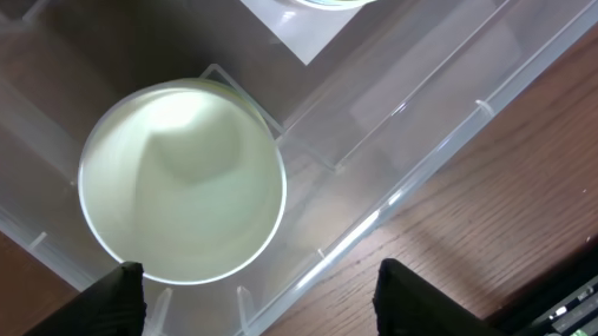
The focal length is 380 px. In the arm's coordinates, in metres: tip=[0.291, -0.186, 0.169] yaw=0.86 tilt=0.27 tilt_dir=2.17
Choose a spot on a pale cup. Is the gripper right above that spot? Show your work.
Pale cup: at (181, 182)
Going straight down, the gripper lands at: (238, 198)
Error right in the picture ~ -0.024 m
Error up in the picture ~ 0.005 m
Picture right, in the arm's axes = (cos(yaw), sin(yaw)) = (cos(0.86), sin(0.86)) = (0.652, 0.758)
Picture up, in the arm's axes = (-sin(yaw), cos(yaw)) = (-0.758, 0.652)
Move = error right * picture right + error up * picture up = -0.024 * (0.652, 0.758) + 0.005 * (-0.758, 0.652) = (-0.019, -0.015) m
New position = tip + move = (0.291, -0.186) + (-0.019, -0.015) = (0.272, -0.201) m
Distance to move = sqrt((-0.019)**2 + (-0.015)**2) = 0.024 m
Lined up (within 0.02 m)? 0.024 >= 0.02, so no
